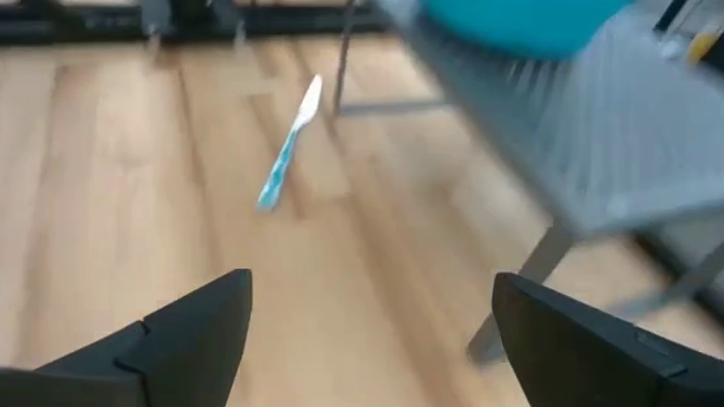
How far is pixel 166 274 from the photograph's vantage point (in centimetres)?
31.5

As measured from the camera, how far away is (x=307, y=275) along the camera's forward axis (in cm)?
33.7

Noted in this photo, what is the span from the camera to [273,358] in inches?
11.28

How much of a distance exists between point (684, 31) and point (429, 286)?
12.208 feet

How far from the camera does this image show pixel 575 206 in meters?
0.21

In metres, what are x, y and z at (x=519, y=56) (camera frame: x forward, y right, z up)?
(0.312, 0.113, 0.106)

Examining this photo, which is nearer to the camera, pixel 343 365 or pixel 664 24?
pixel 343 365

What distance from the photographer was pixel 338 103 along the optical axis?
19.30 inches

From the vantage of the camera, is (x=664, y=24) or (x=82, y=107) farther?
(x=664, y=24)

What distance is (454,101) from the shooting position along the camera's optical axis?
0.906 ft

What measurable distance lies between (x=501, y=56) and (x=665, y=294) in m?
0.27

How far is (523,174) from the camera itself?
0.758 feet

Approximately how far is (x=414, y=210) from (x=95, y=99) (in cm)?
35.6

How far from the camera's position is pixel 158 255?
32.5 cm

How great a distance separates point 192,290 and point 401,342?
0.16 meters

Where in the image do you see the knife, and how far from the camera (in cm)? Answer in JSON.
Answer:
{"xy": [283, 159], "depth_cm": 41.7}

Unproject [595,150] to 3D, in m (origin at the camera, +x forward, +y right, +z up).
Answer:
(0.248, 0.133, 0.030)

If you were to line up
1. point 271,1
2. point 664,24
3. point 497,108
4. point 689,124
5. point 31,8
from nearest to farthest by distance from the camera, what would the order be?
point 497,108 < point 689,124 < point 31,8 < point 271,1 < point 664,24
